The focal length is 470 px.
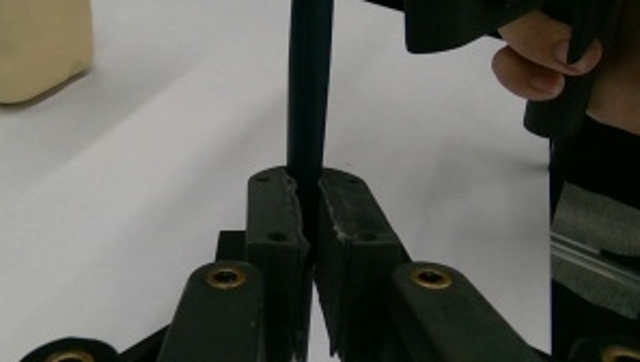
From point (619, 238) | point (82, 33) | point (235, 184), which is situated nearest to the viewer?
point (235, 184)

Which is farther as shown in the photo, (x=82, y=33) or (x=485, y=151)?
(x=485, y=151)

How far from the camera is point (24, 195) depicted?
0.213 m

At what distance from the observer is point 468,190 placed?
0.977 ft

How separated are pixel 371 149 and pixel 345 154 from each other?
2.0 cm

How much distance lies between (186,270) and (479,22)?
0.494ft

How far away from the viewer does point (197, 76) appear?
0.331m

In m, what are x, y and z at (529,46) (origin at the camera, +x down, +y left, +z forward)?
(-0.051, -0.079, 0.190)

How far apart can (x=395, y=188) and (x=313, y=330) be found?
114mm

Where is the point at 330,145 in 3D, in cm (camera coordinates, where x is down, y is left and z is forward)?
(-2.2, -0.6, 30.1)

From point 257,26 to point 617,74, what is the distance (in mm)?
283

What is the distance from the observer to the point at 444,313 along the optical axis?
0.219 ft

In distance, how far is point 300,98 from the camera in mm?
85

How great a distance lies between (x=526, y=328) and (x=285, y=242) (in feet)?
0.621

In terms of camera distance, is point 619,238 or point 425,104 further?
point 619,238

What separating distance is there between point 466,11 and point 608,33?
4.96 inches

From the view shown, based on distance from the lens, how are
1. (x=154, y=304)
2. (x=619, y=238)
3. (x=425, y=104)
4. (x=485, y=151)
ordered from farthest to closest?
(x=619, y=238)
(x=425, y=104)
(x=485, y=151)
(x=154, y=304)

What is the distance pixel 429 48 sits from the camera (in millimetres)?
118

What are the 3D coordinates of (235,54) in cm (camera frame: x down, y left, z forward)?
(-9.8, 6.6, 36.7)

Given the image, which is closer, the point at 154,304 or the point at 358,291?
the point at 358,291

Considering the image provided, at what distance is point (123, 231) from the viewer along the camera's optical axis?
211 mm

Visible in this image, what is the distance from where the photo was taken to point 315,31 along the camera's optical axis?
8.0cm

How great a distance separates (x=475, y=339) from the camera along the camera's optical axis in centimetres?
6.1
